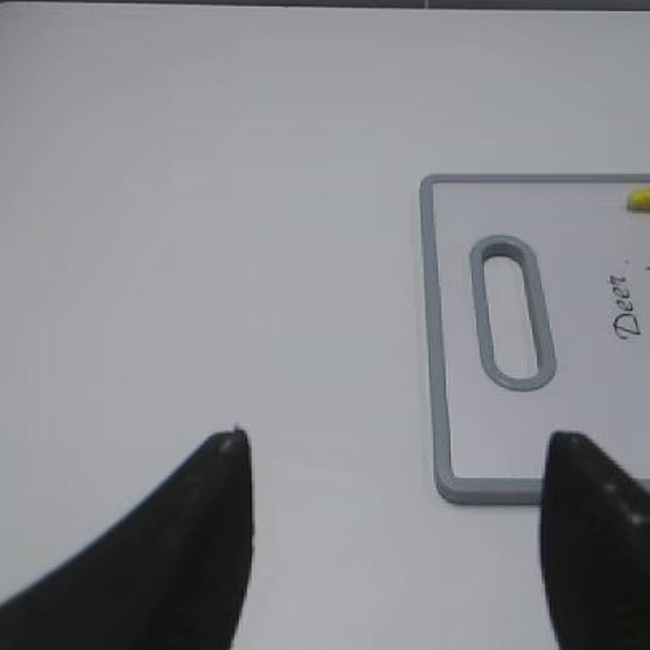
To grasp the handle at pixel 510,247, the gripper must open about 4.0 cm.
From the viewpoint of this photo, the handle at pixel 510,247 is 47.3 cm away.
